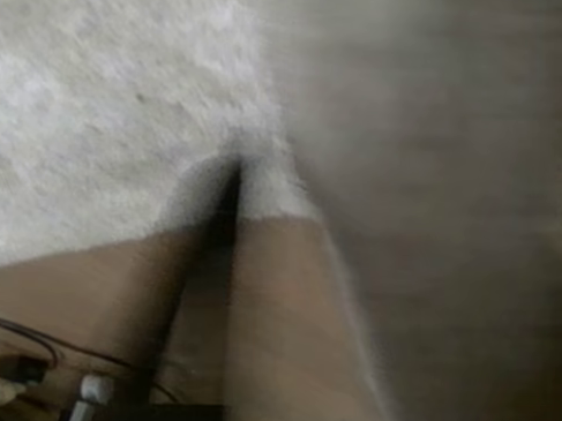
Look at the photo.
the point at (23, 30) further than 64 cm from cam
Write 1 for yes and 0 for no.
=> 0
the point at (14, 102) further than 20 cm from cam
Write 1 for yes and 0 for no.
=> 1
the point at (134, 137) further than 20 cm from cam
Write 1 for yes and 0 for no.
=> 1
